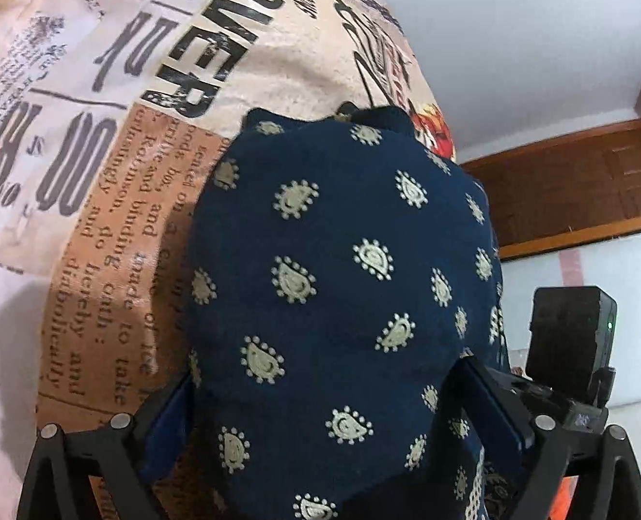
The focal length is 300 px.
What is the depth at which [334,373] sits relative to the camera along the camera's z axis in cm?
7.8

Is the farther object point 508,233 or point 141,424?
point 508,233

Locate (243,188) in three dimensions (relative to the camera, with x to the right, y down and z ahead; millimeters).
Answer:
(-24, -23, 90)

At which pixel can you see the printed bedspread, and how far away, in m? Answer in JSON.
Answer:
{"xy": [91, 157], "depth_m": 0.108}

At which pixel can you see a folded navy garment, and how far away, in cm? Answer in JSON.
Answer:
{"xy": [333, 303], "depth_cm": 8.2}

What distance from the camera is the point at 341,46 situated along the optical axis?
18.4 centimetres

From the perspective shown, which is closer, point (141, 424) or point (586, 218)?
point (141, 424)

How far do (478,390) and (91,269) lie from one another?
0.523 ft

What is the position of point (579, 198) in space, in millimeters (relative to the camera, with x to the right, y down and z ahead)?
(1674, -437, 1358)

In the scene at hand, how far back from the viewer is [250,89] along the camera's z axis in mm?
160

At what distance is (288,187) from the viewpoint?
8.7cm

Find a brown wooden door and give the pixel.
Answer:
(623, 172)

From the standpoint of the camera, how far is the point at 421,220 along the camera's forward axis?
0.10 metres

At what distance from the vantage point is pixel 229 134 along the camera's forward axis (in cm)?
15.3

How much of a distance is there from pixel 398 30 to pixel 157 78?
0.47 metres

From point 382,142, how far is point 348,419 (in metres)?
0.09

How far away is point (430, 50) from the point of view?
1189 mm

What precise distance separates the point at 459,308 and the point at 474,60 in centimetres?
174.7

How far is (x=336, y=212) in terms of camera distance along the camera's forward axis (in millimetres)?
87
